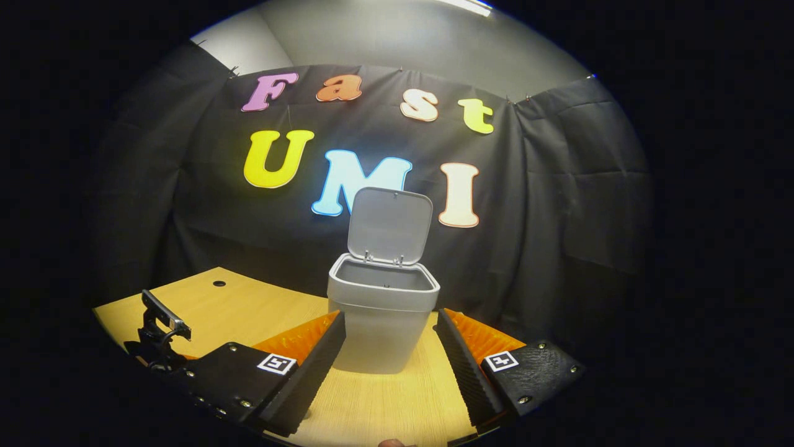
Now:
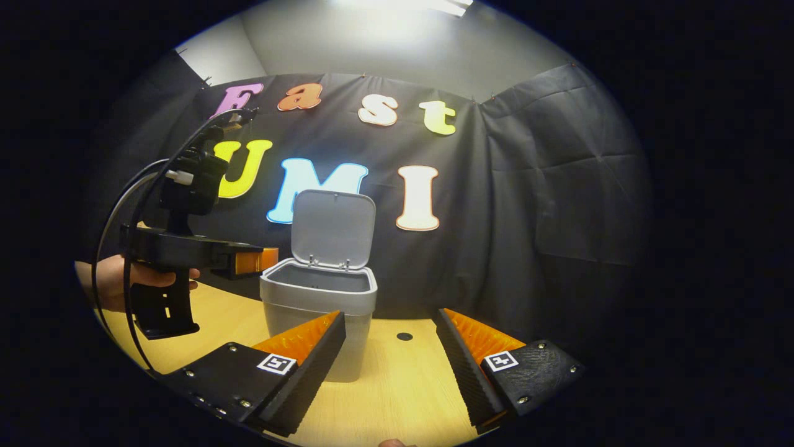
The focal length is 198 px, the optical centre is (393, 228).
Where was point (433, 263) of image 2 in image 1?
[469, 259]
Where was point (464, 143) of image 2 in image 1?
[501, 142]
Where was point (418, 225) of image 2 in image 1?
[459, 221]
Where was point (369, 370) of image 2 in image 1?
[414, 361]
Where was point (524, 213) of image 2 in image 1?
[555, 216]
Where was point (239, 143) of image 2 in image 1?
[278, 133]
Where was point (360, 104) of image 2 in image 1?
[401, 98]
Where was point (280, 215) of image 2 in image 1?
[326, 207]
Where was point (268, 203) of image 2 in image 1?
[313, 195]
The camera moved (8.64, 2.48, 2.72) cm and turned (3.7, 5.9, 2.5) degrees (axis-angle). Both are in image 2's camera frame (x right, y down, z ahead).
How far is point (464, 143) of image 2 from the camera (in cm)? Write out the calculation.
Match in image 1: (501, 142)
Lens distortion: too large to triangulate
Depth by eye ≈ 83.5 cm
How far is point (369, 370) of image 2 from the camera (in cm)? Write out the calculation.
Match in image 1: (414, 361)
Lens distortion: too large to triangulate
Depth by eye ≈ 37.3 cm
